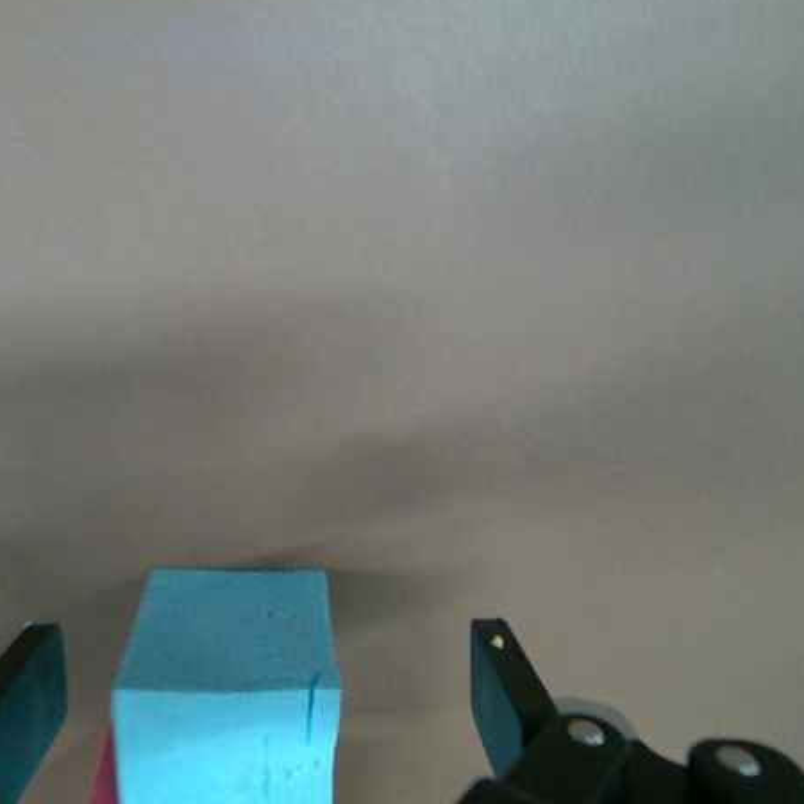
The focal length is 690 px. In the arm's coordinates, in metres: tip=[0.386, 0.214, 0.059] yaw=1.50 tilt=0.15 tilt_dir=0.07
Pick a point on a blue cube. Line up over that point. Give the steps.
Blue cube: pixel (226, 683)
Going straight down, the gripper lands at: (275, 509)
Offset right in the image ~ -0.012 m
Offset up in the image ~ -0.021 m
Image right, in the arm's axes = (cos(yaw), sin(yaw)) = (cos(1.50), sin(1.50)) = (0.071, 0.997)
Image up, in the arm's axes = (-sin(yaw), cos(yaw)) = (-0.997, 0.071)
Move = offset right * image right + offset up * image up = -0.012 * (0.071, 0.997) + (-0.021) * (-0.997, 0.071) = (0.020, -0.013) m
Goal = tip + move = (0.386, 0.214) + (0.020, -0.013) = (0.406, 0.201) m
Length of the move = sqrt(0.020**2 + (-0.013)**2) = 0.024 m
Already lined up (within 0.02 m)? 0.024 >= 0.02, so no
